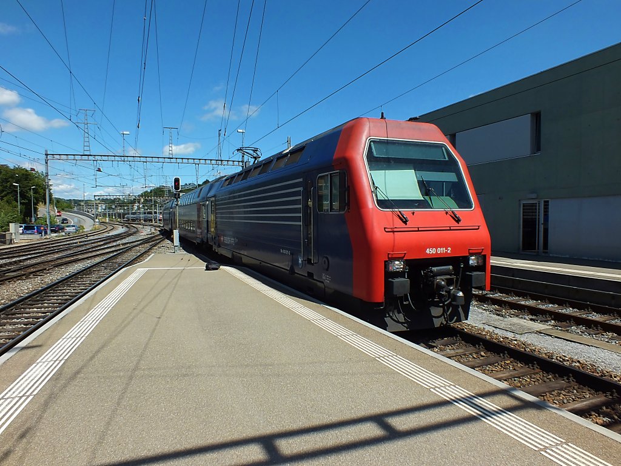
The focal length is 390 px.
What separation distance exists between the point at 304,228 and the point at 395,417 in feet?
15.2

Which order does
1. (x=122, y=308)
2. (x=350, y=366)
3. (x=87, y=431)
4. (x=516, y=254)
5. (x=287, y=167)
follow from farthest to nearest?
(x=516, y=254)
(x=287, y=167)
(x=122, y=308)
(x=350, y=366)
(x=87, y=431)

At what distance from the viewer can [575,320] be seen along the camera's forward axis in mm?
7332

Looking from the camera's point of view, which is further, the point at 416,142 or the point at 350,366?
the point at 416,142

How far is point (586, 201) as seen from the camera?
15.1 meters

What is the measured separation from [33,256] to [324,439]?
21.1 m

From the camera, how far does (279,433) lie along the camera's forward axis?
2959mm

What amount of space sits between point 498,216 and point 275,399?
18.2 metres

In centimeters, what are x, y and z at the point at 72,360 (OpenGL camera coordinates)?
(-273, -146, -448)

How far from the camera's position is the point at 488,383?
3725 millimetres

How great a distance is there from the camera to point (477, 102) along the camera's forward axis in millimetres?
19547

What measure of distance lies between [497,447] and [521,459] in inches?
6.6

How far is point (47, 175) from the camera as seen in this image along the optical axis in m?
35.2

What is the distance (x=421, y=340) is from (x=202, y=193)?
15434 millimetres

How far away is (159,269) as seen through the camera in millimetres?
12391

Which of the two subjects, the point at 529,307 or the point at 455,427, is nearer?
the point at 455,427

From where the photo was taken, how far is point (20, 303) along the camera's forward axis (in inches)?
336

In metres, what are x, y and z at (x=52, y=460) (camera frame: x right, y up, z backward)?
(-1.73, -1.53, -2.62)

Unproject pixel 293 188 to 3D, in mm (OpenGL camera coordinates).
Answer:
(-352, 907, -7941)

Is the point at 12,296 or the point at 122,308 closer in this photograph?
the point at 122,308

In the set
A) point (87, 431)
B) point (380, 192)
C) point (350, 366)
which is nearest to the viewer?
point (87, 431)

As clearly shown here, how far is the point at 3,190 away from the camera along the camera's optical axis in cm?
7538

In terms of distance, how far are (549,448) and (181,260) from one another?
14550 mm
